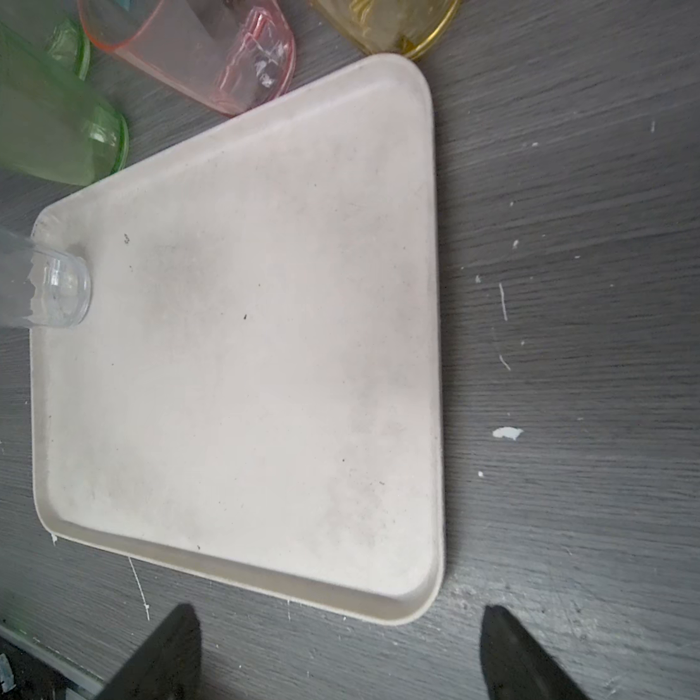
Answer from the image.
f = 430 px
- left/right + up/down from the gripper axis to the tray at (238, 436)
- left by 7.4 cm, down by 6.5 cm
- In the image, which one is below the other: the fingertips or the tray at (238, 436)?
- the fingertips
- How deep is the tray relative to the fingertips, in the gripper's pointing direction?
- 17.0 cm
